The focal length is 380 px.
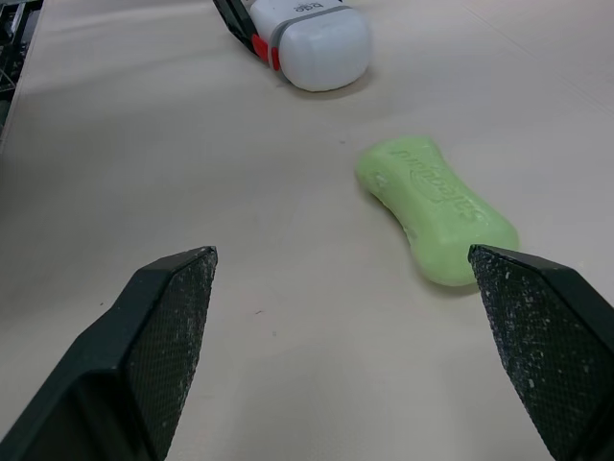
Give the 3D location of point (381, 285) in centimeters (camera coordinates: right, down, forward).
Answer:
(3.3, 2.4, 17.0)

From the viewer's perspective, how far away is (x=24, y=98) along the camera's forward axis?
281 mm

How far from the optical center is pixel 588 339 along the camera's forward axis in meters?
0.060

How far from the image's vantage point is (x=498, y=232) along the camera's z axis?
0.161 metres

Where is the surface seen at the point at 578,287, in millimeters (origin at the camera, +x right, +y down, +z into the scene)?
(50, 10, 69)

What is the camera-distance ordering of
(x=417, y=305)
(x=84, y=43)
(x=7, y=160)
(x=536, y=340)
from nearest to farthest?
(x=536, y=340), (x=417, y=305), (x=7, y=160), (x=84, y=43)

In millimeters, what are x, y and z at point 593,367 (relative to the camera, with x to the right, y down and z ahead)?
(46, 22, 60)

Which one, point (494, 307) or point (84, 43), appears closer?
point (494, 307)

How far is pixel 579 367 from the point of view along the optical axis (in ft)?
0.204

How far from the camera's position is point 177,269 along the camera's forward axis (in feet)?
0.251

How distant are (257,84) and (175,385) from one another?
254 mm

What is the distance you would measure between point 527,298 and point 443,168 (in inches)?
4.68

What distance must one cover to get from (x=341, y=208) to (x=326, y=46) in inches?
4.65

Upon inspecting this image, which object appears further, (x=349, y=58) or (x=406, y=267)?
(x=349, y=58)

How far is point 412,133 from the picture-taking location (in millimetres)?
235

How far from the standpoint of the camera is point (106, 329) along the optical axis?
0.198ft

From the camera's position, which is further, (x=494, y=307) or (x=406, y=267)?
(x=406, y=267)

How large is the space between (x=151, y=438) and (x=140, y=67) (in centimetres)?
31.2

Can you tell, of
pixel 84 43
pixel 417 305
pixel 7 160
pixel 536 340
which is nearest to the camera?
pixel 536 340

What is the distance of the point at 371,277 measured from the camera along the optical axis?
0.173m

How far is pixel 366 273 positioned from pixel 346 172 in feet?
0.224

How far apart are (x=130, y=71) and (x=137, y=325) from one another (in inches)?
11.83

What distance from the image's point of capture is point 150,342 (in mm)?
62
